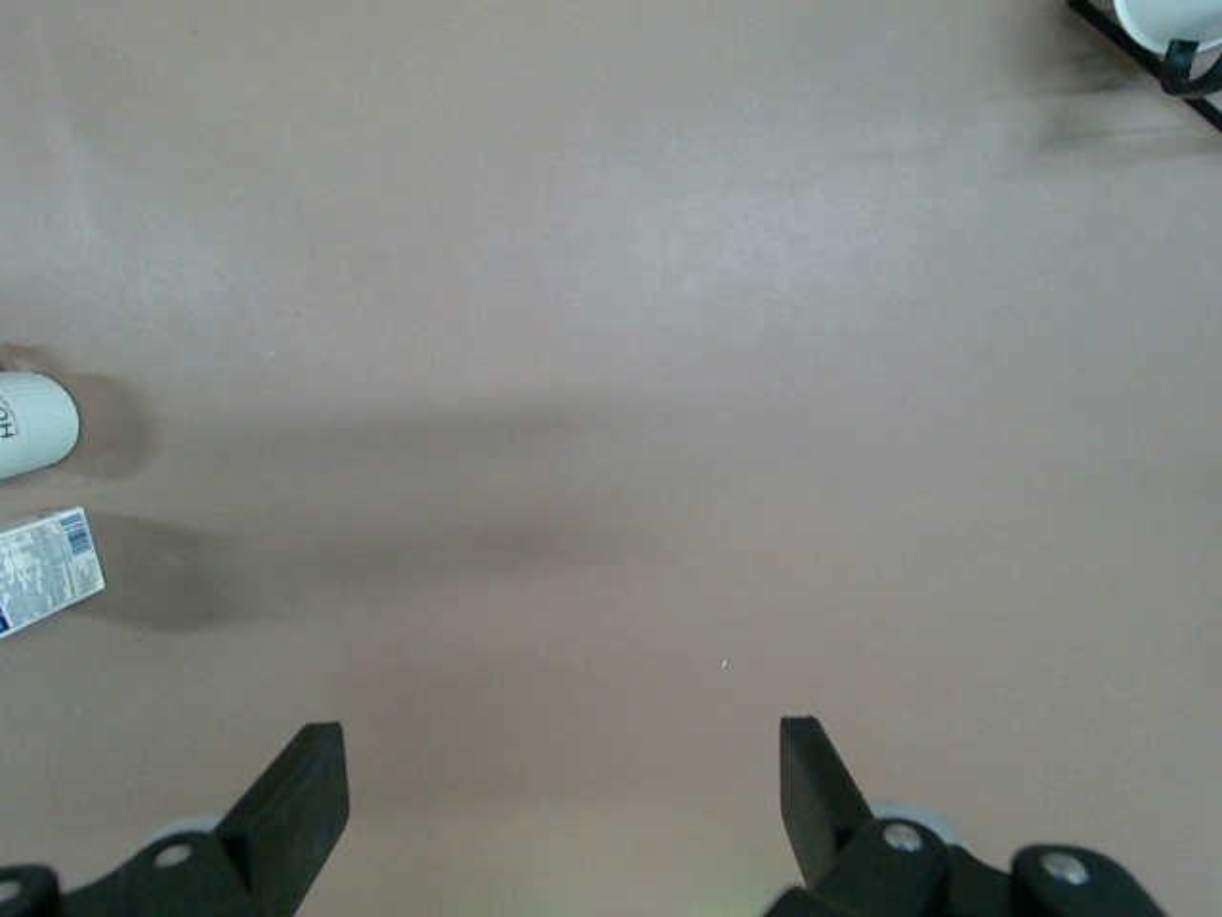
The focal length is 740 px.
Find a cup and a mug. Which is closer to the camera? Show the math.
Cup: at (41, 421), depth ≈ 56.2 cm
Mug: at (1169, 37), depth ≈ 45.2 cm
Compare the depths: 45.2 < 56.2
Closer to the camera: mug
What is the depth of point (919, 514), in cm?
59.2
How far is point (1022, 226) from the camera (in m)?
0.545
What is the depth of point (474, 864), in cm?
67.1
